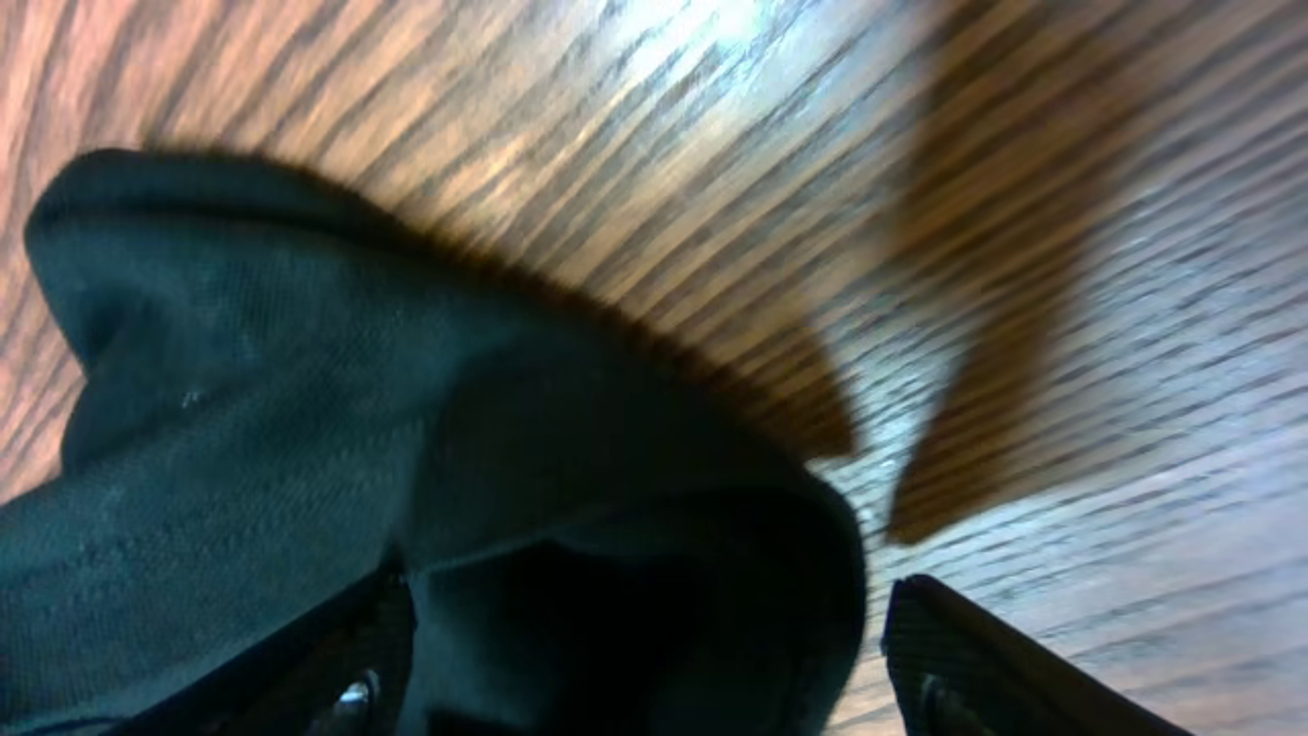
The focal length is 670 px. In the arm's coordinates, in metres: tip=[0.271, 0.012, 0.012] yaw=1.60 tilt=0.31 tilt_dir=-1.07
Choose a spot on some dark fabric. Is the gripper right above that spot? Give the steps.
Dark fabric: at (352, 416)
Where the gripper would land: (669, 544)
Error right in the image: about -0.052 m
Error up in the image: about 0.018 m
Image right, in the arm's axes = (cos(yaw), sin(yaw)) = (cos(1.60), sin(1.60)) = (-0.029, 1.000)
Image up, in the arm's axes = (-sin(yaw), cos(yaw)) = (-1.000, -0.029)
Move = error right * image right + error up * image up = -0.052 * (-0.029, 1.000) + 0.018 * (-1.000, -0.029) = (-0.016, -0.053) m
New position = tip + move = (0.271, 0.012) + (-0.016, -0.053) = (0.255, -0.041) m
Distance to move = sqrt((-0.016)^2 + (-0.053)^2) = 0.055 m
Lined up (within 0.02 m)? 0.055 >= 0.02, so no
